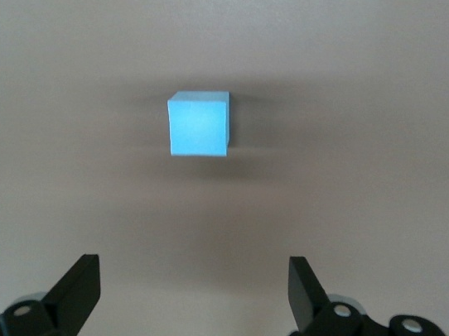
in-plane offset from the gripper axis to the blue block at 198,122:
left 0.8 centimeters / up 6.5 centimeters
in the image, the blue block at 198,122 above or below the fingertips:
above
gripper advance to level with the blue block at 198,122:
19.0 centimeters
